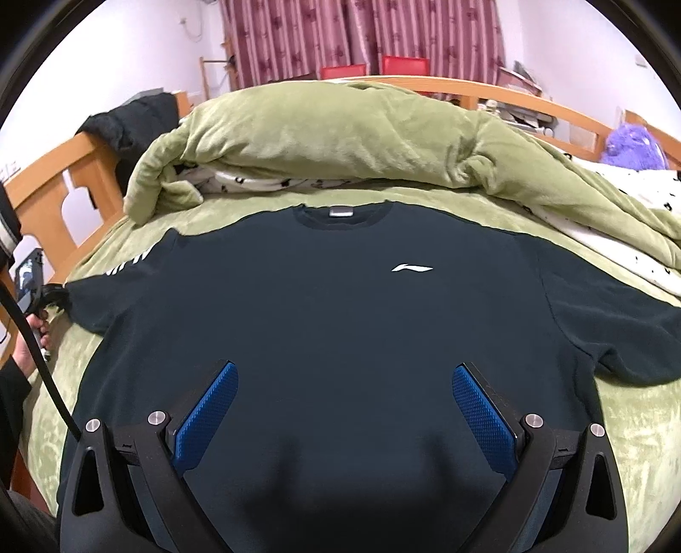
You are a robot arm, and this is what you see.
Now find how far the heaped green duvet at (341, 136) is from the spot at (349, 70). (in cm) Use a full sentence.
Answer:
The actual distance between the spot at (349, 70) and the heaped green duvet at (341, 136) is close to 171.5 cm.
Say how much deeper the spot at (164, 170) sits than the spot at (250, 464). (in cm) Use a full sentence.
Answer:
In this image, the spot at (164, 170) is behind the spot at (250, 464) by roughly 36.0 cm.
Guess how far the heaped green duvet at (341, 136) is from the lens. (in cm) Use a full sentence.
Answer:
Relative to the camera, the heaped green duvet at (341, 136) sits at a depth of 43.6 cm.
Depth reading at the dark navy sweatshirt at (341, 319) in cm? Use a full sentence.
Answer:
The dark navy sweatshirt at (341, 319) lies at roughly 26.4 cm from the camera.
What's the camera's distance to the spot at (137, 180) in cm? Use a full sentence.
Answer:
The camera is separated from the spot at (137, 180) by 47.8 cm.
So is the spot at (508, 130) further from the camera than 70 cm, would you say? Return a boolean.
Answer:
false
Give the depth of the spot at (298, 136) relative to the camera. (in cm) Use a full sentence.
Answer:
The range from the camera to the spot at (298, 136) is 43.8 cm.
